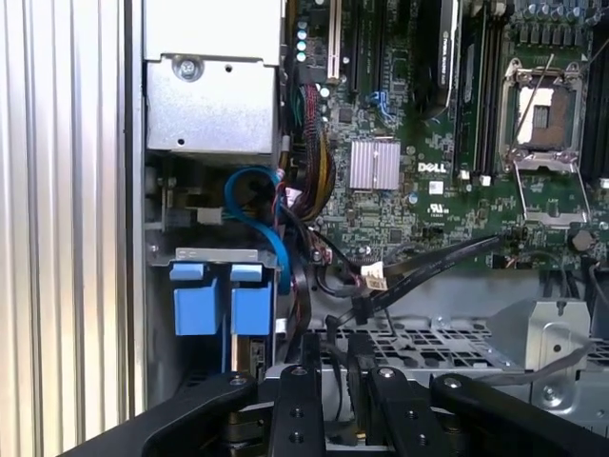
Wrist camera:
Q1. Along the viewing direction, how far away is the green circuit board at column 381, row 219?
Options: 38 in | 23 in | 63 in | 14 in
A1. 14 in

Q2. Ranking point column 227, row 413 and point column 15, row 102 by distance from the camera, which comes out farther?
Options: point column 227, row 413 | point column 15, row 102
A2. point column 15, row 102

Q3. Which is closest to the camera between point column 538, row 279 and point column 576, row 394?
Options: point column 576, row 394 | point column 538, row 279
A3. point column 576, row 394

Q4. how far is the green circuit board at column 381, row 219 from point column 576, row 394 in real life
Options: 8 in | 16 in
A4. 8 in

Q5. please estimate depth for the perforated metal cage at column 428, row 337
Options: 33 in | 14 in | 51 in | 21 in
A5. 14 in

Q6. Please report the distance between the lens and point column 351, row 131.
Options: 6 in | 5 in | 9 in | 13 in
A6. 13 in

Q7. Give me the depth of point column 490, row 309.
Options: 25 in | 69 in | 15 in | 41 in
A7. 15 in

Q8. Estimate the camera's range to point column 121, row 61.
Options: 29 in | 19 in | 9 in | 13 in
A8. 13 in

